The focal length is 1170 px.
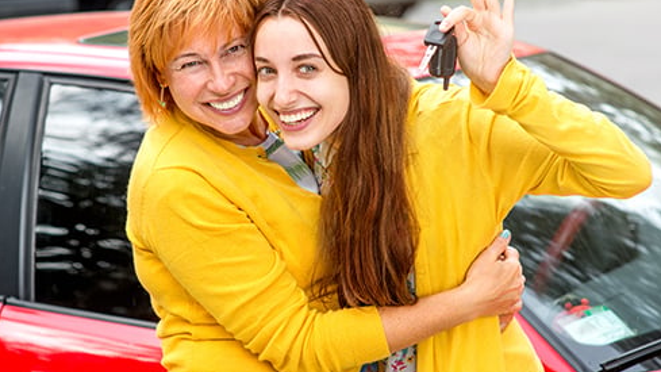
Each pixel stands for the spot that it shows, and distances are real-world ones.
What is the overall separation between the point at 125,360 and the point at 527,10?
1473 cm

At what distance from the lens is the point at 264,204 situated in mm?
1999

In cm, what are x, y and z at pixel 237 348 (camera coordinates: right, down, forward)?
(-16, 28, 205)

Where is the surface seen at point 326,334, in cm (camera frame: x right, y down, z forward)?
(-1, 25, 196)

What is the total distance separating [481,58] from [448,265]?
36 cm

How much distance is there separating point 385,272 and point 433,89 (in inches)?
13.2

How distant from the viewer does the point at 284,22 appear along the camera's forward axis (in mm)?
1938

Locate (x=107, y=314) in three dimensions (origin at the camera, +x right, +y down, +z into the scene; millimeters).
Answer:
(-511, 294, 2674)

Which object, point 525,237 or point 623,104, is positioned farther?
point 623,104

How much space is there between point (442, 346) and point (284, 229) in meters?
0.34

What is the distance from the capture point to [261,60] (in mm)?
1993

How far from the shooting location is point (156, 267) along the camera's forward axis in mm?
2064

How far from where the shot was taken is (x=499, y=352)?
2047 mm

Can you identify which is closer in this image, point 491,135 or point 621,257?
point 491,135

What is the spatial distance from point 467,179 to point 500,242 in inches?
5.7

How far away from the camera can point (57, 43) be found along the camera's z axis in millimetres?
3019

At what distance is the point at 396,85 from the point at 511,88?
22 centimetres

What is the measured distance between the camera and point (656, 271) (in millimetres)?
2700

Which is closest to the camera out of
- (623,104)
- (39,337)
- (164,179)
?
(164,179)

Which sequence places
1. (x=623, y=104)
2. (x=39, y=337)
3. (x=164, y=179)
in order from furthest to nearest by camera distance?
(x=623, y=104)
(x=39, y=337)
(x=164, y=179)

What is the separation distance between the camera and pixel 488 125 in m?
1.97

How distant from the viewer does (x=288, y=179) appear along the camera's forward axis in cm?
206

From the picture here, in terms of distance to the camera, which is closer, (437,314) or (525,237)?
(437,314)
